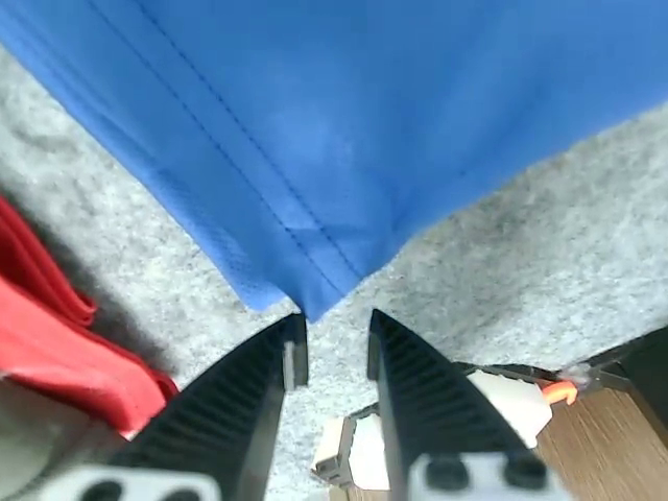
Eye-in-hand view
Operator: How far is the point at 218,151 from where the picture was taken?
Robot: 11.9 centimeters
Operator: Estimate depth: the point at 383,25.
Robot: 10.2 centimeters
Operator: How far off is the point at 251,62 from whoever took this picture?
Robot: 10.4 centimeters
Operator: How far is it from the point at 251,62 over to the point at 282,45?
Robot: 0.8 centimeters
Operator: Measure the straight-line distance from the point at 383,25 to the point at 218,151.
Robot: 4.9 centimeters
